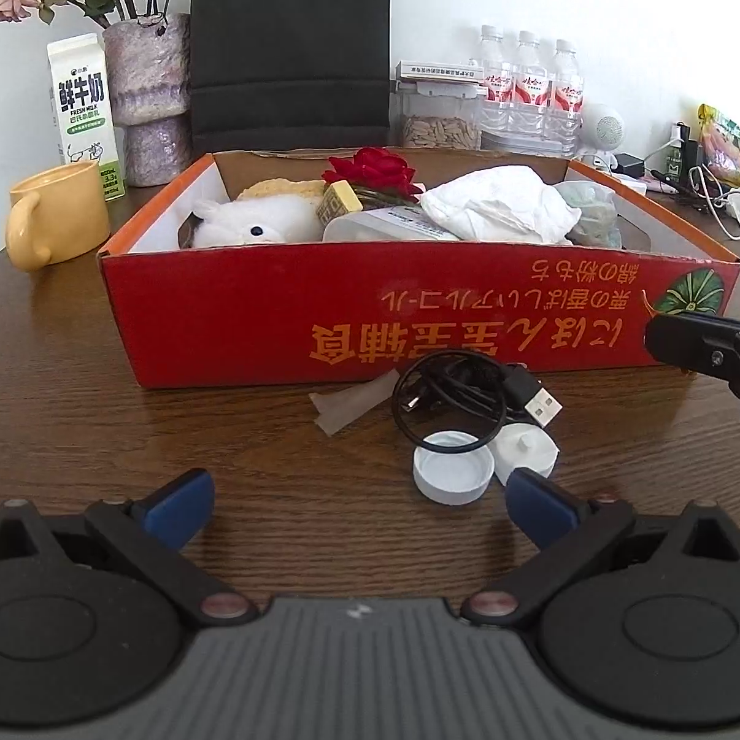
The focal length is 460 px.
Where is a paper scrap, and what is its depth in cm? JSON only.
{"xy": [348, 406], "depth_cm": 19.3}
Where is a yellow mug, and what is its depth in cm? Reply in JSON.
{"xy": [56, 213], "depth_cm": 32.2}
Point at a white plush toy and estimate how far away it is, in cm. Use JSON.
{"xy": [264, 223], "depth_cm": 24.1}
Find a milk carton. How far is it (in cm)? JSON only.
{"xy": [84, 115], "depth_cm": 43.2}
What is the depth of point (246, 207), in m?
0.248
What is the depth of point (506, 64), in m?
0.554
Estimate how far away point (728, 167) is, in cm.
62.6
